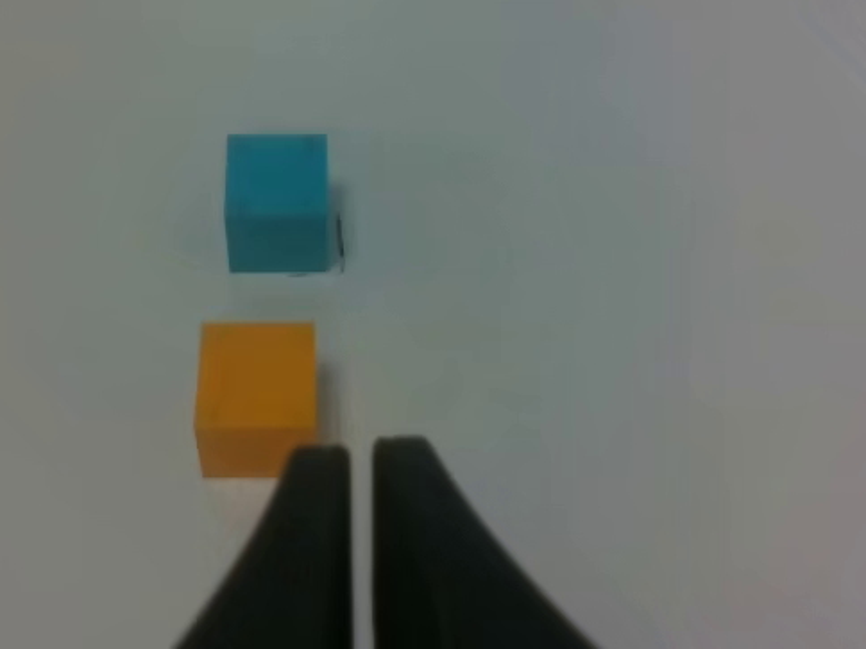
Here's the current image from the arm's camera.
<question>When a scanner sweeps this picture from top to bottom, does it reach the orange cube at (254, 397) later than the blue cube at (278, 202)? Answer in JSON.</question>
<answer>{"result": "yes"}</answer>
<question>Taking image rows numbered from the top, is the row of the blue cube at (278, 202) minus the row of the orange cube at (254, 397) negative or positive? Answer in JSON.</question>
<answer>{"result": "negative"}</answer>
